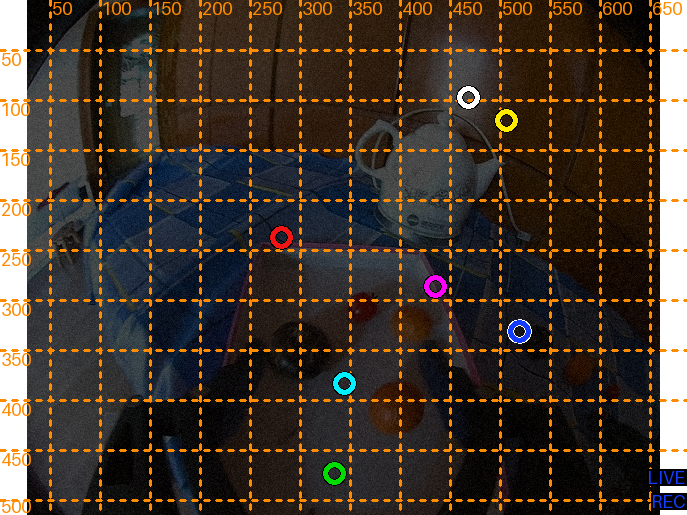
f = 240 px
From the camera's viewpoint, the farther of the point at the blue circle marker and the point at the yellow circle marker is the point at the yellow circle marker.
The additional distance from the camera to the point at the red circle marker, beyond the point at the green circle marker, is 20 centimetres.
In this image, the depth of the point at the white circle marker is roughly 33 centimetres.
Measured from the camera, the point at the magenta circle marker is 24 centimetres away.
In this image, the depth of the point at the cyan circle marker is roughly 18 centimetres.
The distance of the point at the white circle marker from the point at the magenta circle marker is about 40 centimetres.
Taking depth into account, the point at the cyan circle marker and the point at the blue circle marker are 22 centimetres apart.
